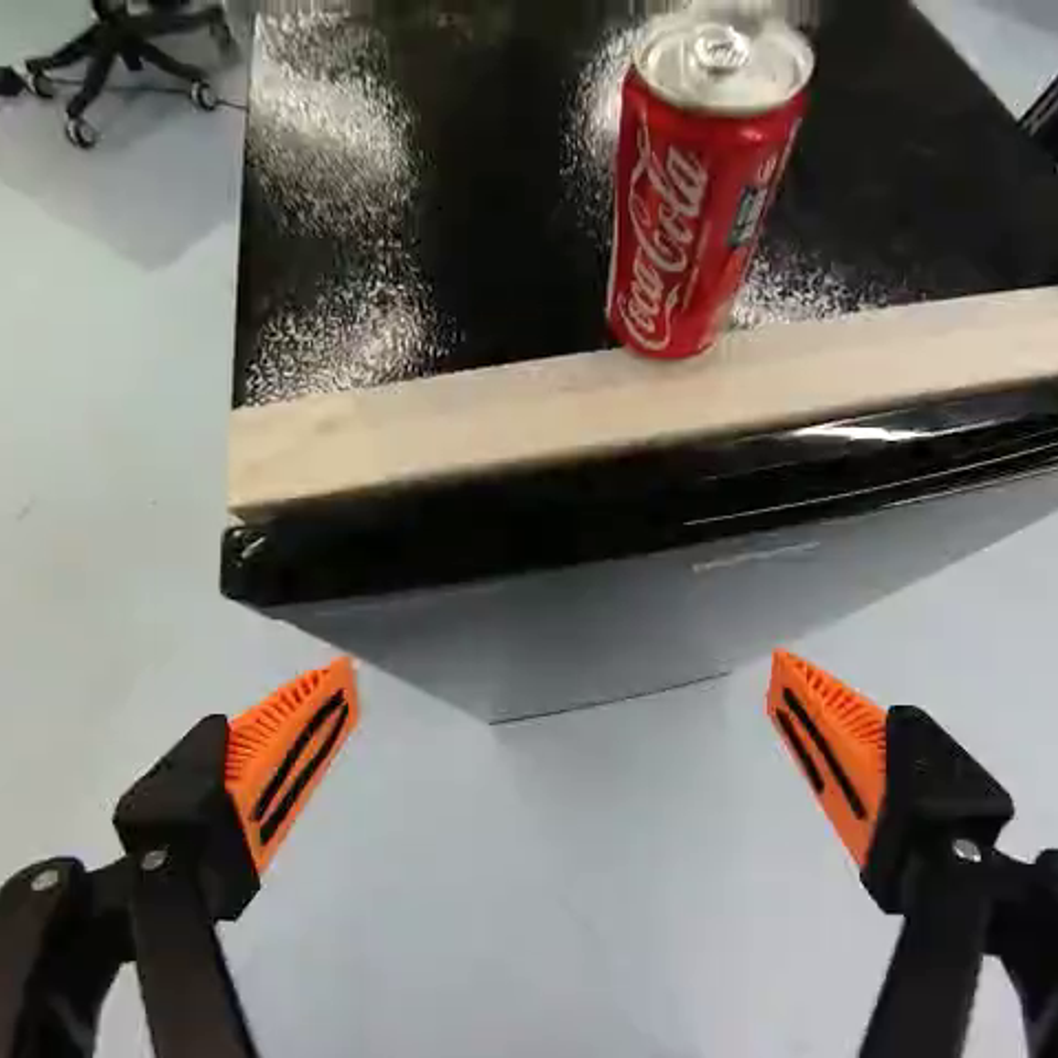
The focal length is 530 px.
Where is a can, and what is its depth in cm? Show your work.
Location: (708, 201)
Edges: (616, 153), (773, 199)
Apparent span = √((773 - 616)² + (199 - 153)²) = 164 px
True span ≈ 5.5 cm
Distance = focal length × true span / apparent span = 530 × 5.5 / 164 = 17.8 cm
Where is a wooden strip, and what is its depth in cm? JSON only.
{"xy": [430, 430], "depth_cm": 22.3}
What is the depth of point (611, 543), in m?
0.23
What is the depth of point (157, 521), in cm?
106.9
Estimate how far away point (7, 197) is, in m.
1.44
